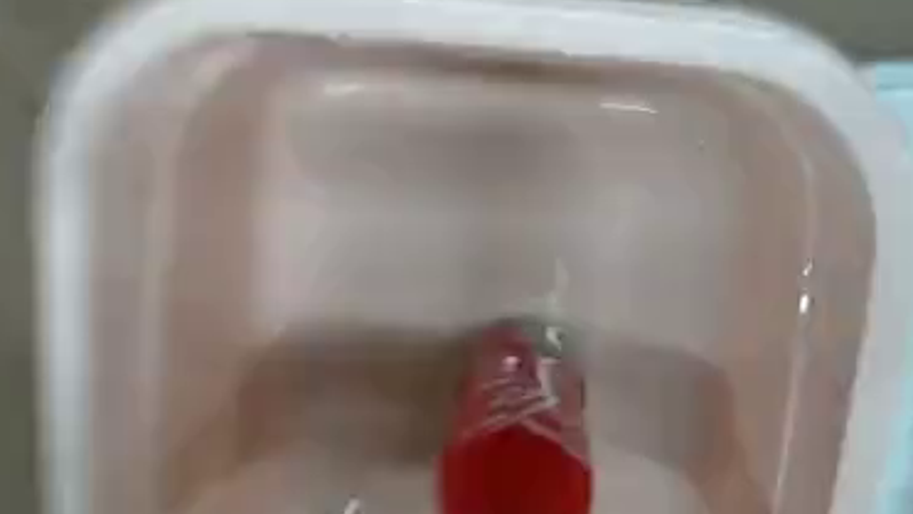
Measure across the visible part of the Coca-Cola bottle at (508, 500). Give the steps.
Real span: about 4.8 cm
Opposite edges: (436, 500), (591, 500)
Span in the image = 591 - 436 = 155 px
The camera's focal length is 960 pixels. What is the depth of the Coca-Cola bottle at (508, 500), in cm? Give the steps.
Distance = focal length * real span / span in the image = 960 * 4.8 / 155 = 29.7 cm
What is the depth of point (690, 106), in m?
0.368
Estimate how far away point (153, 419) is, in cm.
31.9
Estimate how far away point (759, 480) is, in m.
0.326
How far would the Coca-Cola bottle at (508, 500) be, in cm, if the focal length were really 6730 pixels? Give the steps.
Distance = focal length * real span / span in the image = 6730 * 4.8 / 155 = 208.4 cm
